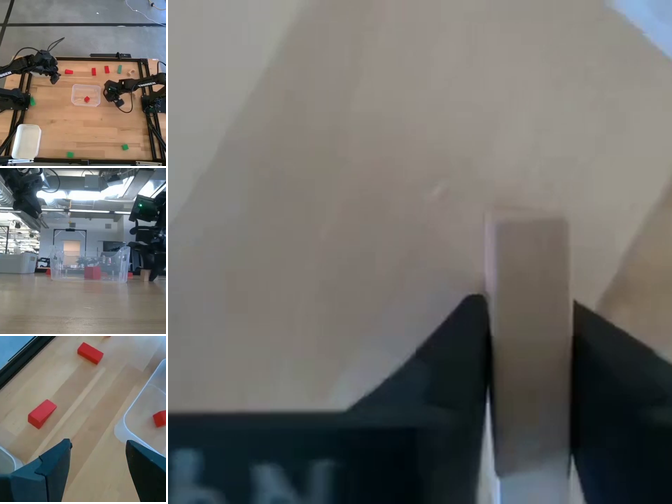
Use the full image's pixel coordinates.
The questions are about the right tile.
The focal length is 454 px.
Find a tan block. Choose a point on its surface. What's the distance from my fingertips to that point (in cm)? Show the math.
Where the fingertips would meet: pixel (516, 329), depth ≈ 10.9 cm
Tan block: pixel (528, 329), depth ≈ 8.2 cm
Forward = object depth − fingertip depth = 8.2 − 10.9 = -2.7 cm
Right of the fingertips ≈ 0.0 cm
Down from the fingertips ≈ -0.4 cm
Straight-line distance = √(forward² + right² + down²) = √((-2.7)² + 0.0² + (-0.4)²) = 2.7 cm
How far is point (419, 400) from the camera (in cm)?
6.3
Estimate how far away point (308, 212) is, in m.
0.096
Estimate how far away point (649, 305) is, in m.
0.116
